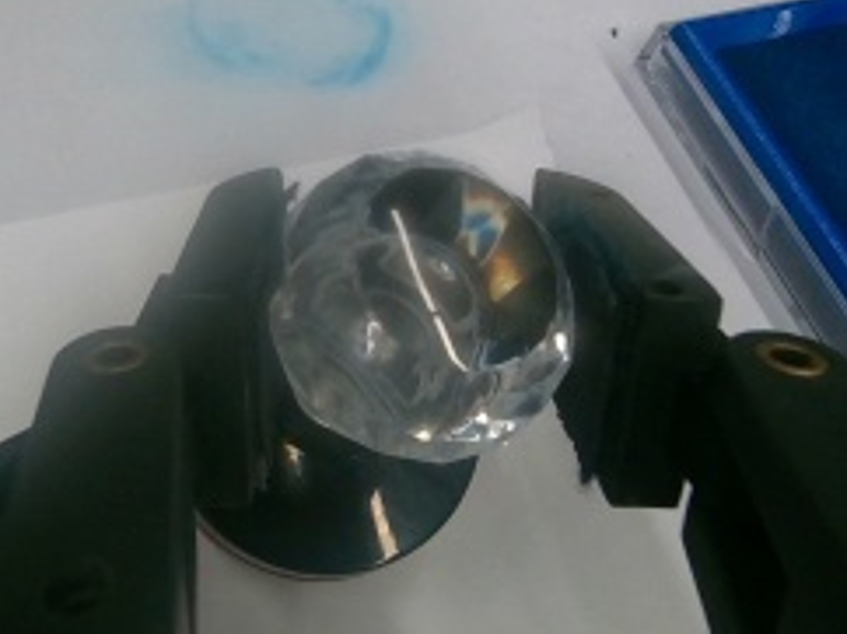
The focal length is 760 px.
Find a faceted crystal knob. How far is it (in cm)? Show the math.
Position in the image: (421, 309)
Endpoints: (394, 452), (456, 164)
Size in pixels = √((456 - 394)² + (452 - 164)²) = 295 px
Actual size ≈ 3.5 cm
Depth = focal length · actual size / size in pixels = 760 · 3.5 / 295 = 9.0 cm
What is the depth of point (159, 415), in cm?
6.5
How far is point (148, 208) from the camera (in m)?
0.154
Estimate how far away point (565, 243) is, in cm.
9.3
